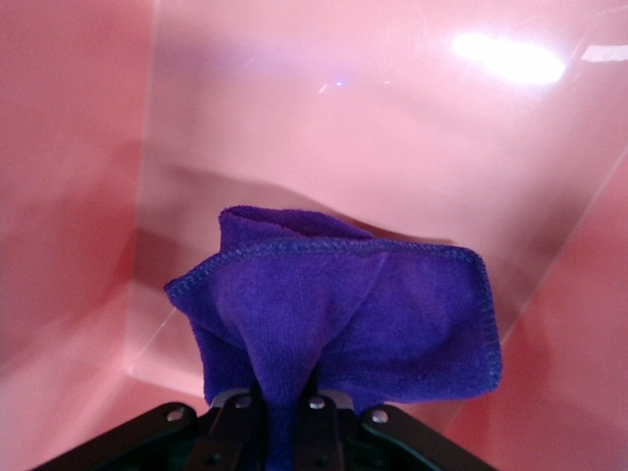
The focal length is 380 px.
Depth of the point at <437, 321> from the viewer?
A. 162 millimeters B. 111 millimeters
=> A. 162 millimeters
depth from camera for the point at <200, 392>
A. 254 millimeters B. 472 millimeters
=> A. 254 millimeters
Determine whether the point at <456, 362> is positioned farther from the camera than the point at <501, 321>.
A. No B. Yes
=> A. No
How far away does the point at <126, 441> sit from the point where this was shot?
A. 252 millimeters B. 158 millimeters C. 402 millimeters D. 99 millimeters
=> D. 99 millimeters
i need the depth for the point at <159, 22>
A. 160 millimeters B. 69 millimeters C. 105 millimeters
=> A. 160 millimeters
